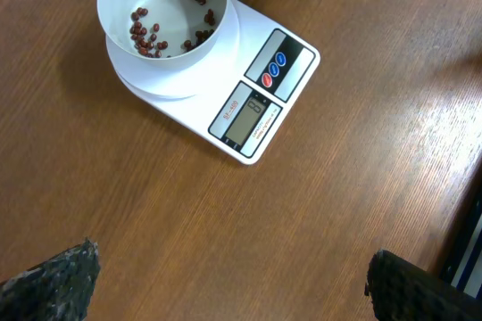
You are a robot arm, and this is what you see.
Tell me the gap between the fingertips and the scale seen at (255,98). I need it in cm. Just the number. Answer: 24
